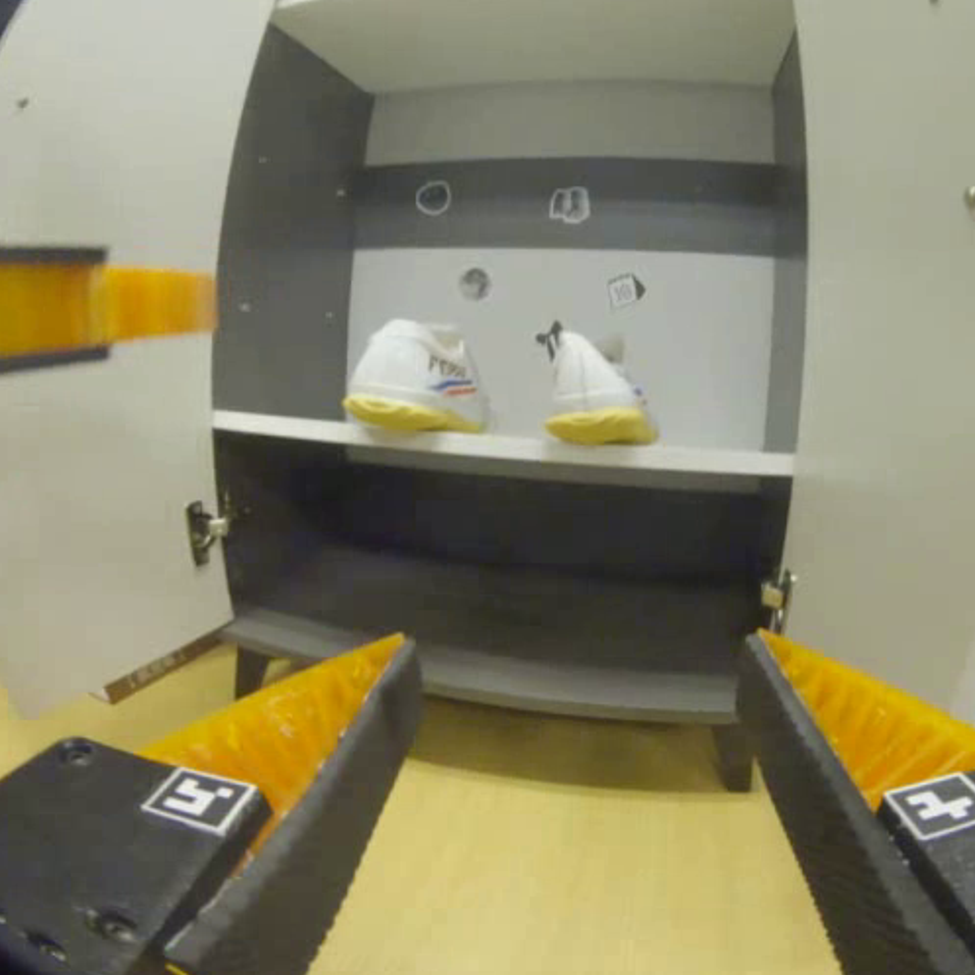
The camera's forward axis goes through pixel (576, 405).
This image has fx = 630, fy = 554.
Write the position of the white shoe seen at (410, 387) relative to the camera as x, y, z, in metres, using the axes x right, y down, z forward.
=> (-0.114, -0.014, 0.415)
